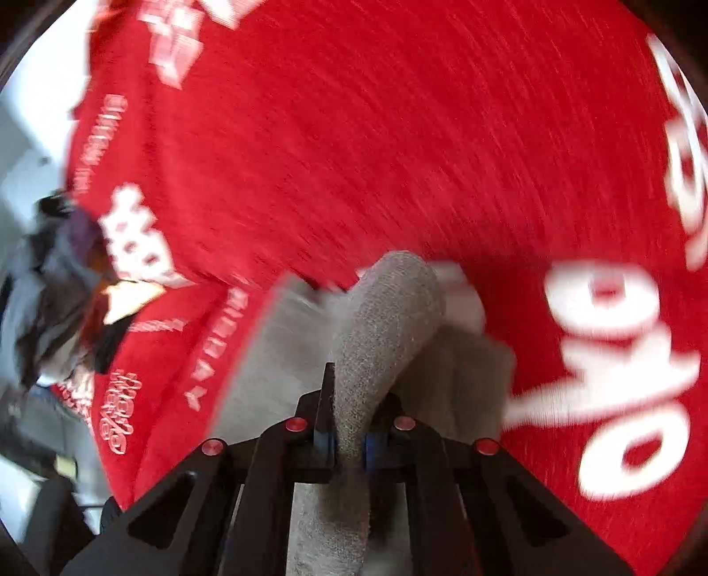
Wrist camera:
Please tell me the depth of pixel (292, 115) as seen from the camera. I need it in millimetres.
About 153 mm.

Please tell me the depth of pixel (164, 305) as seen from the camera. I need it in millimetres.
About 499 mm.

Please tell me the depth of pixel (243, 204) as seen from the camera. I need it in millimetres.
About 234 mm.

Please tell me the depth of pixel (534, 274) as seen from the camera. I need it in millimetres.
About 190 mm.

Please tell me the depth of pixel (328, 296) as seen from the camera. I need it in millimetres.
About 279 mm.

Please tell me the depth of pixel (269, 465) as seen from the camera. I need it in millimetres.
About 61 mm.

